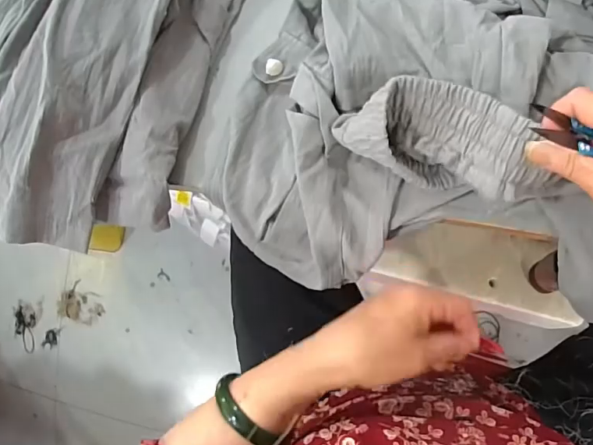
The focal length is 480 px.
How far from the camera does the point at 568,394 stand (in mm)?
433

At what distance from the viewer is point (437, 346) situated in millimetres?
311

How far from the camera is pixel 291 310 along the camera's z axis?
1.633ft

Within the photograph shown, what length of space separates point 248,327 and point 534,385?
0.316 meters

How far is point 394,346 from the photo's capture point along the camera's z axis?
29.7 cm

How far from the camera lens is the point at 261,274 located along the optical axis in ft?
1.604

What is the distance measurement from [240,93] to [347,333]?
211 mm

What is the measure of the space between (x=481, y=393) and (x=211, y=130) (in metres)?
0.353

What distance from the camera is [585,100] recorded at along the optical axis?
222 mm

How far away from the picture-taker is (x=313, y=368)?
306 mm

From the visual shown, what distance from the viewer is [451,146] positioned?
29.6cm

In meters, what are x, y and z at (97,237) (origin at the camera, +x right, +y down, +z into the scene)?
(-0.565, 0.023, 1.256)

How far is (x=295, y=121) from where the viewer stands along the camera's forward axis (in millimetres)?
347

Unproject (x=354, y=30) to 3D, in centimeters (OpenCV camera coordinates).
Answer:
(3.4, -14.3, 33.7)

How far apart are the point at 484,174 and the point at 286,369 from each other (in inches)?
7.15

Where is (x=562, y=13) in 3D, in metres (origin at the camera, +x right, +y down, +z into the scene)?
(0.213, -0.193, 0.344)
